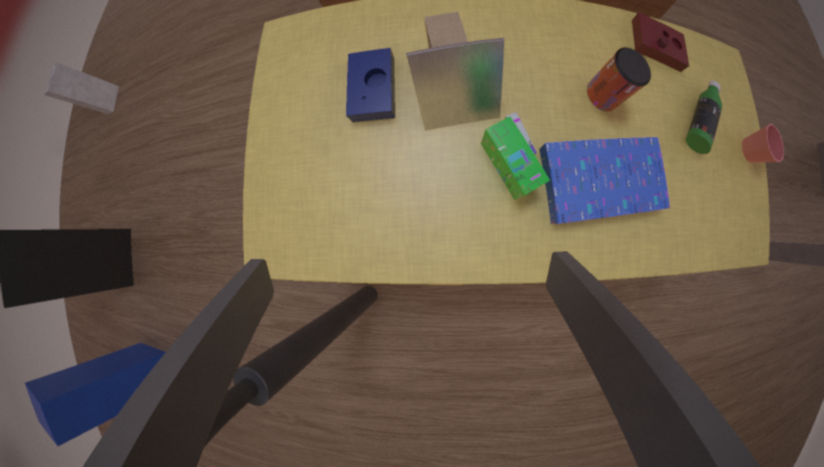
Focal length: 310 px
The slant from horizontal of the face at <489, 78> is 69°.
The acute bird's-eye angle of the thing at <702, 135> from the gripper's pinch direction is 54°.
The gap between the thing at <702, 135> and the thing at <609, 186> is 0.09 metres.
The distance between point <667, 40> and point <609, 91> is 0.23 metres.
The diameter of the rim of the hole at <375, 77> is 0.04 metres.
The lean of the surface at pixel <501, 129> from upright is 90°.
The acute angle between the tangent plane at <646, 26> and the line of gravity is 90°.
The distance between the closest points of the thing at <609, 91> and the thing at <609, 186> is 0.06 metres.
